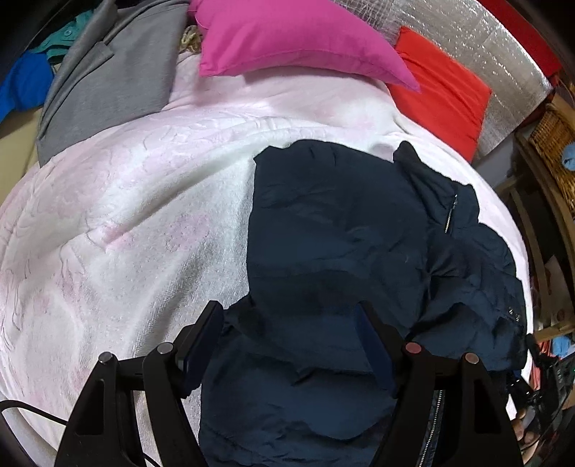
Which is nearer in depth, the surface at (379, 151) or the surface at (220, 274)?
[a] the surface at (220, 274)
[b] the surface at (379, 151)
=> a
I want to know how far the surface at (376, 171) is from the camera.
[a] 40 centimeters
[b] 24 centimeters
=> b
Checking: how far is the surface at (215, 431) from my camera right now?
[a] 11 centimeters
[b] 48 centimeters
[c] 23 centimeters
[d] 5 centimeters
=> a
